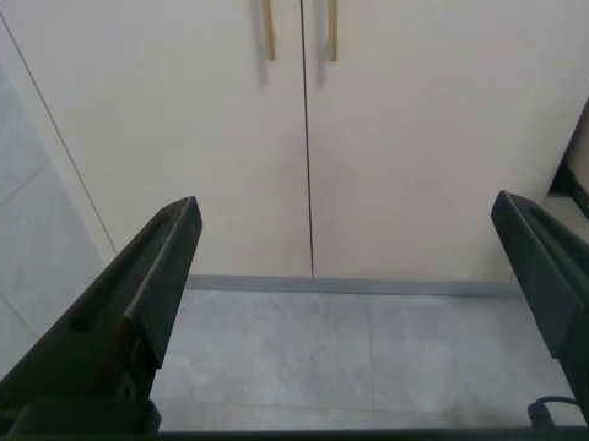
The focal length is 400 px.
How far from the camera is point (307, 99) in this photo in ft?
1.93

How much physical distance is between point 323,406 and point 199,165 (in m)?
0.52

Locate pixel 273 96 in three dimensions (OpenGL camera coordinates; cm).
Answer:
(-3.2, 18.3, -58.8)

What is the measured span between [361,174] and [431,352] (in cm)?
44.1

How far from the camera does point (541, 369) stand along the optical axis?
0.79 meters

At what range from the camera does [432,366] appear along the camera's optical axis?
81.6 cm

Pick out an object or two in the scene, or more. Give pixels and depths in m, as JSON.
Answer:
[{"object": "cupboard doors", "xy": [295, 110], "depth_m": 0.602}]

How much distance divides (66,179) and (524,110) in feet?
2.50

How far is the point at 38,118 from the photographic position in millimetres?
642

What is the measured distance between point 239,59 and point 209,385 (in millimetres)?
634

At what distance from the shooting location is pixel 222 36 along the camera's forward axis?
53.6 cm

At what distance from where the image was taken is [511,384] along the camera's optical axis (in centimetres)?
77.6

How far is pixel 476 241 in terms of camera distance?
0.76m

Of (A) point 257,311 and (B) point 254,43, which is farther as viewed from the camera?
(A) point 257,311

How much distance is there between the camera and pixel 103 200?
0.75 meters

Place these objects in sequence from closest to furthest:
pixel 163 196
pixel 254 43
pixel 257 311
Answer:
pixel 254 43 → pixel 163 196 → pixel 257 311

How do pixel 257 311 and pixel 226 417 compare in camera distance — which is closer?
pixel 226 417

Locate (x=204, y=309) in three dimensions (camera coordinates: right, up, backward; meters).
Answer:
(-0.215, -0.211, -0.959)
